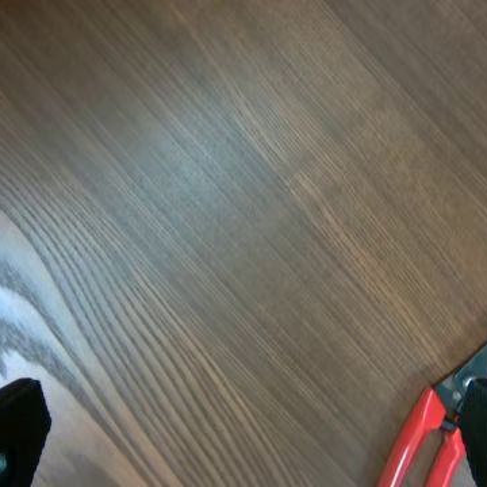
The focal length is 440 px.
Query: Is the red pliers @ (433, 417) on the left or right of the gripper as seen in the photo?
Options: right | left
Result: right
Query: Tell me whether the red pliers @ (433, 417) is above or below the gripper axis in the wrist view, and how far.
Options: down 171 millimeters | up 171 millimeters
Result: down 171 millimeters
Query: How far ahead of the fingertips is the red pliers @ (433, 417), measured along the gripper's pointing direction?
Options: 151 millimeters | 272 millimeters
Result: 151 millimeters
